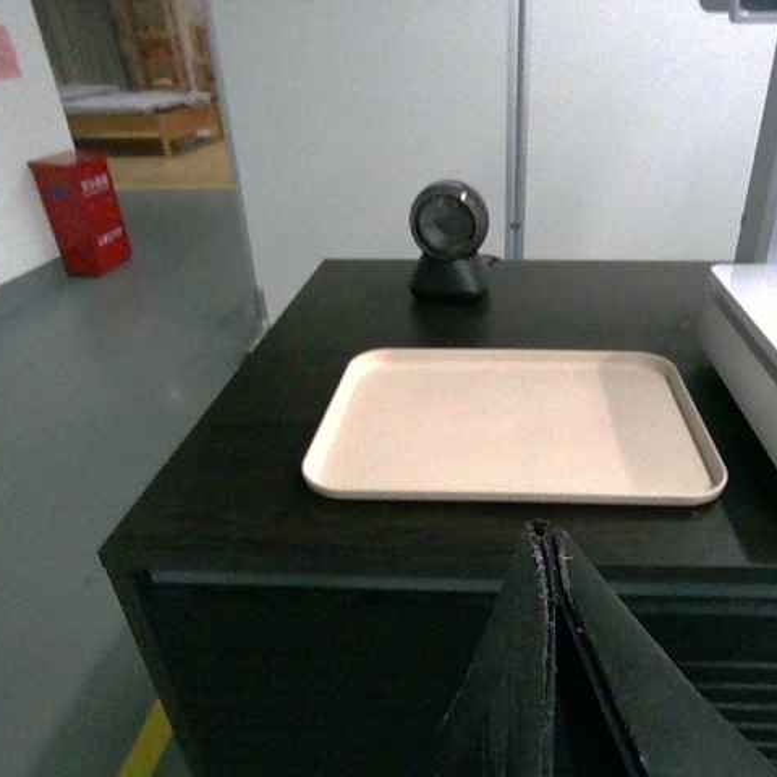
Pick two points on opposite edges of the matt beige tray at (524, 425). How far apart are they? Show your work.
Actual size ≈ 29.9 cm
Edge pixels: (323, 422), (705, 429)
Size in the image = √((705 - 323)² + (429 - 422)²) = 382 px
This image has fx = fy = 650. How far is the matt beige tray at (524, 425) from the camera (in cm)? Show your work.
Depth = focal length × actual size / size in the image = 650 × 29.9 / 382 = 50.9 cm
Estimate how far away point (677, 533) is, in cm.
41.9
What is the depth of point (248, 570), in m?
0.41
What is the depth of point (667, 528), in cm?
42.4
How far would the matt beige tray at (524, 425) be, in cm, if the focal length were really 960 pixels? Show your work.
Depth = focal length × actual size / size in the image = 960 × 29.9 / 382 = 75.1 cm
